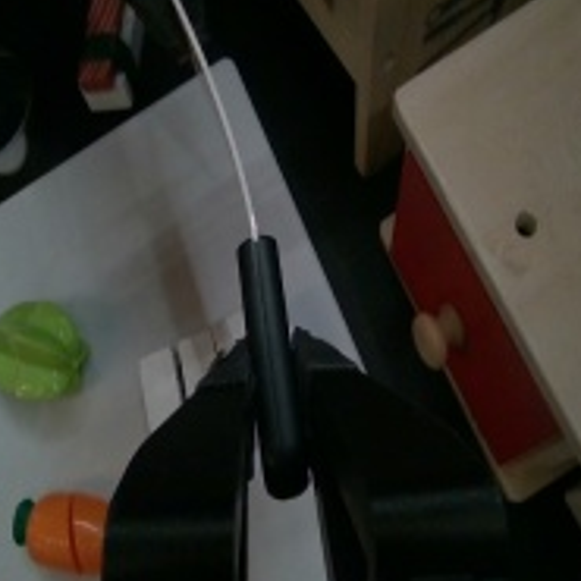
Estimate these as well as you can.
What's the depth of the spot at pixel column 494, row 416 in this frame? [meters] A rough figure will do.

0.24 m

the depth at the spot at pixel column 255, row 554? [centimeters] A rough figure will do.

27 cm

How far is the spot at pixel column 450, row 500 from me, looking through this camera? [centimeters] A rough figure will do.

7 cm

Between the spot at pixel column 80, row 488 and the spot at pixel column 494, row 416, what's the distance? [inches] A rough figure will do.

9 in

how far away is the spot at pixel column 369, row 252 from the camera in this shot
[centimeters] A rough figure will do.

31 cm

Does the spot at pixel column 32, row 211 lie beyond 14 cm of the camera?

yes

